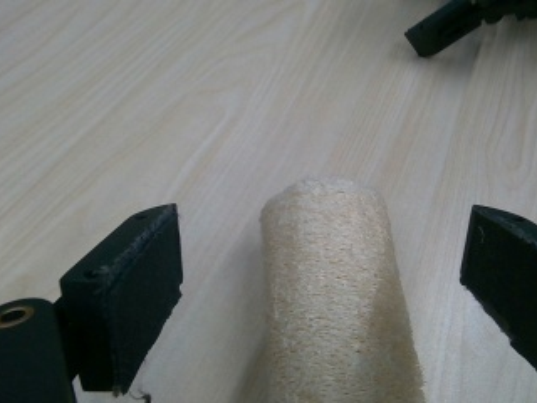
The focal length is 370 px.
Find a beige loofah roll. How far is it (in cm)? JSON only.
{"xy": [341, 345], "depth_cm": 10.2}
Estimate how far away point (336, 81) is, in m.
0.229
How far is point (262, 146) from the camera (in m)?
0.199
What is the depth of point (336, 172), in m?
0.193
